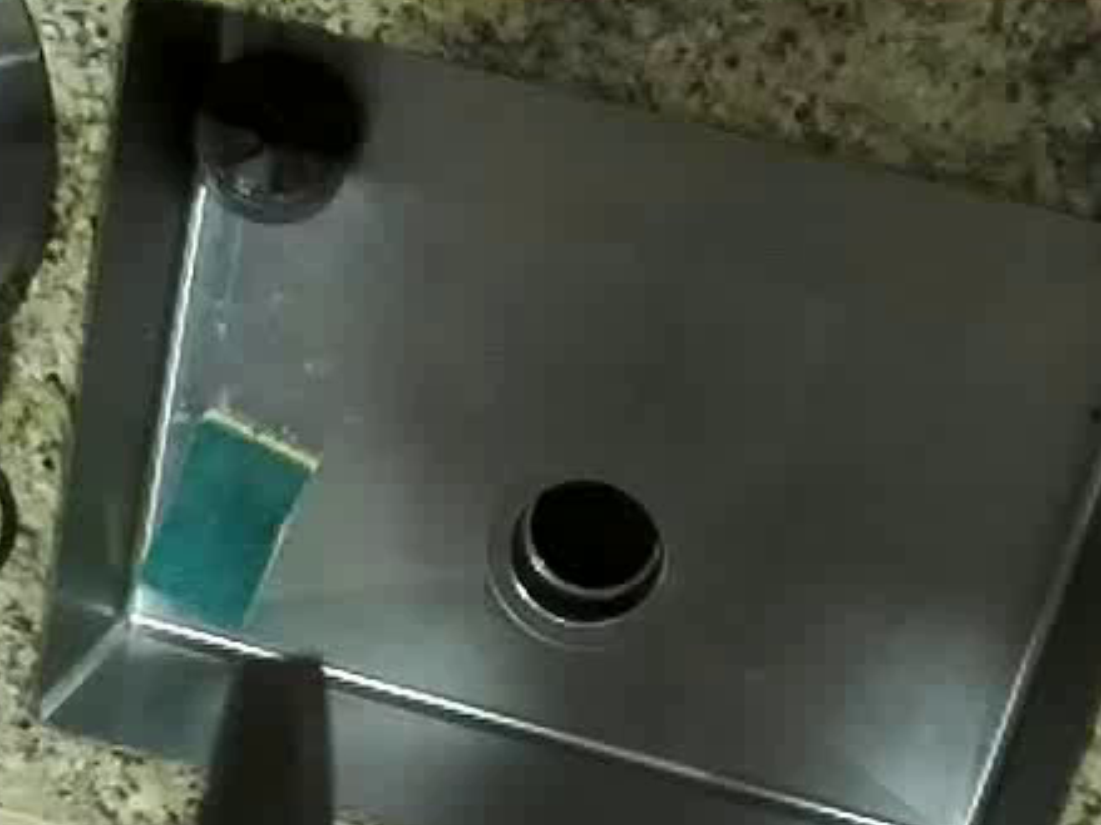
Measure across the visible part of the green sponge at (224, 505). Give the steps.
Physical size ≈ 11.8 cm
Opposite edges: (179, 607), (258, 429)
Size in the image = √((258 - 179)² + (607 - 429)²) = 195 px
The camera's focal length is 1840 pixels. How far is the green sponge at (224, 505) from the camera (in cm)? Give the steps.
Depth = focal length · physical size / size in the image = 1840 · 11.8 / 195 = 111.3 cm
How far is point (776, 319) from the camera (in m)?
0.98
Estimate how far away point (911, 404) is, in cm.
97.3
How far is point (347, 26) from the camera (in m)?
0.81
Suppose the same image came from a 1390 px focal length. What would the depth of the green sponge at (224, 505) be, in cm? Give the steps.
Depth = focal length · physical size / size in the image = 1390 · 11.8 / 195 = 84.1 cm
